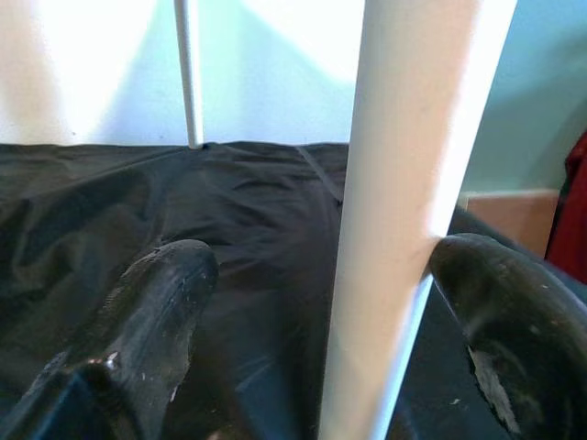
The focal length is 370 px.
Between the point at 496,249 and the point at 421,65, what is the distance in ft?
0.14

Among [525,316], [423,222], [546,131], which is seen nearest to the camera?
[525,316]

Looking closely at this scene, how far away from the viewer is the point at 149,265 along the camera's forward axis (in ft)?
0.25

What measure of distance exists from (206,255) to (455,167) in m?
0.06

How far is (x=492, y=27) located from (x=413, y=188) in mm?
36

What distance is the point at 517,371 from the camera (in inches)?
2.61

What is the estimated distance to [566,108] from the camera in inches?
37.12

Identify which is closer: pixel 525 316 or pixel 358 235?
pixel 525 316

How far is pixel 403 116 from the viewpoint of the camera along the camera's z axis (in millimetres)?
82

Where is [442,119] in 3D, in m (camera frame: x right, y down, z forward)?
(0.033, -0.021, 0.081)

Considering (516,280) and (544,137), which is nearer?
(516,280)

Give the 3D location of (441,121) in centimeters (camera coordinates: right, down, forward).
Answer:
(3.2, -2.0, 8.1)

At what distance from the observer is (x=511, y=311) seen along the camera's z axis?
0.07 meters

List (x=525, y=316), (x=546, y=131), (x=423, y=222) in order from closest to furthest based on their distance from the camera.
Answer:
(x=525, y=316), (x=423, y=222), (x=546, y=131)

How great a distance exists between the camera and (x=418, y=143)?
83 mm

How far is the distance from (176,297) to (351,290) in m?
0.05

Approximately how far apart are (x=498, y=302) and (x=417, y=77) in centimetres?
4.8

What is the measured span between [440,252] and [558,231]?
119.8cm

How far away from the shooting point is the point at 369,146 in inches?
3.57

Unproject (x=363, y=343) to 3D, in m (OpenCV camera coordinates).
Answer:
(0.020, 0.038, 0.109)

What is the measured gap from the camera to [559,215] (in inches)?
41.40

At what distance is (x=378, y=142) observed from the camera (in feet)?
0.29
